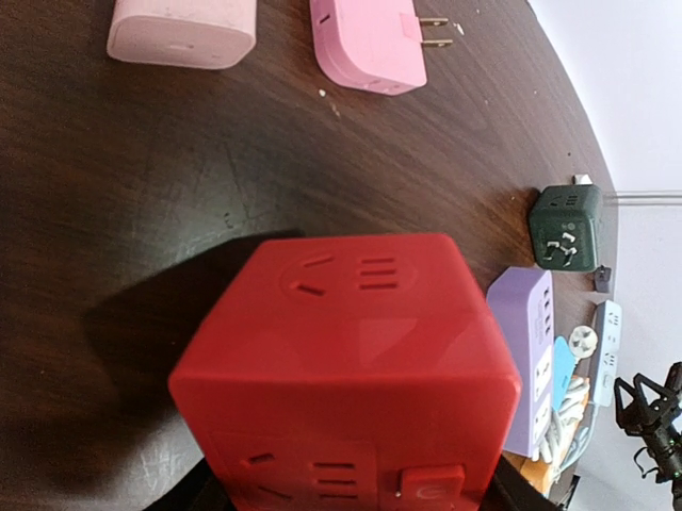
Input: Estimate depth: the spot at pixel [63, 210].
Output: It's roughly 7.7 cm from the lens.
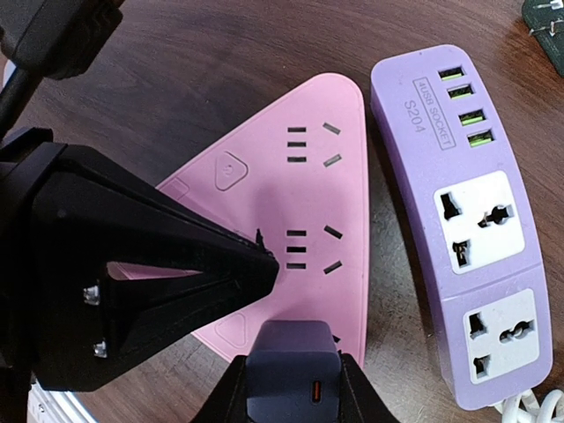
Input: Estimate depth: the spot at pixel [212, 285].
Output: It's roughly 9.9 cm from the lens.
